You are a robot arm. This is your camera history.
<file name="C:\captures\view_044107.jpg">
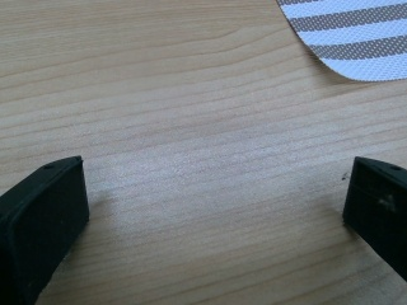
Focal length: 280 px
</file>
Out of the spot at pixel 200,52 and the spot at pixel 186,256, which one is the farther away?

The spot at pixel 200,52.

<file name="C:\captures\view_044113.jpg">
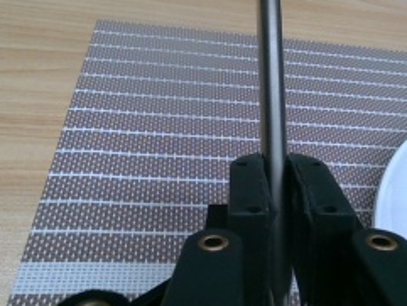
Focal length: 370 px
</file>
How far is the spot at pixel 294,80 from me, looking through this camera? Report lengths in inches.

8.3 inches.

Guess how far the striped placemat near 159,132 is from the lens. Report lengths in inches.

6.9 inches.

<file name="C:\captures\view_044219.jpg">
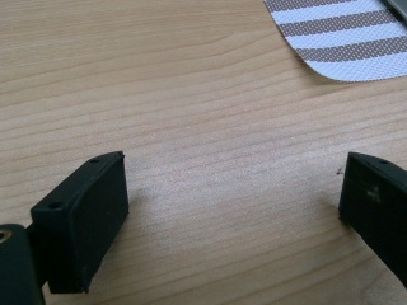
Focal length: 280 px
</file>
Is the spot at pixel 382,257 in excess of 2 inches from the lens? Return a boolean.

True

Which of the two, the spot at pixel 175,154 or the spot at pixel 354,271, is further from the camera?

The spot at pixel 175,154.

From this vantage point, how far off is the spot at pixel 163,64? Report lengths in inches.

5.4 inches.

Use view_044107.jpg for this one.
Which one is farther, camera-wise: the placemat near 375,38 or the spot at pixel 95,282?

The placemat near 375,38.

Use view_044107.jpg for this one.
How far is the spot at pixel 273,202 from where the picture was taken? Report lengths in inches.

4.0 inches.

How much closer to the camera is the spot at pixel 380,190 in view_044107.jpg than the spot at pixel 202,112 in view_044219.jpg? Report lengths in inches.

1.9 inches.

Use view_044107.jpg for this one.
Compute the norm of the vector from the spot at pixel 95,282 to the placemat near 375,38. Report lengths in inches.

6.5 inches.

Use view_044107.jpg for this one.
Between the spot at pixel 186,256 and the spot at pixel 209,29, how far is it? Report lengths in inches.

4.3 inches.

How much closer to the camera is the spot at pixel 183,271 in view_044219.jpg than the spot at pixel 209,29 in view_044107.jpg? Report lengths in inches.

1.9 inches.

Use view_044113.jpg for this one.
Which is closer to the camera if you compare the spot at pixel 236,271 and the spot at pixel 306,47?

The spot at pixel 236,271.

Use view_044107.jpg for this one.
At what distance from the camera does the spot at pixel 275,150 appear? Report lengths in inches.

4.4 inches.

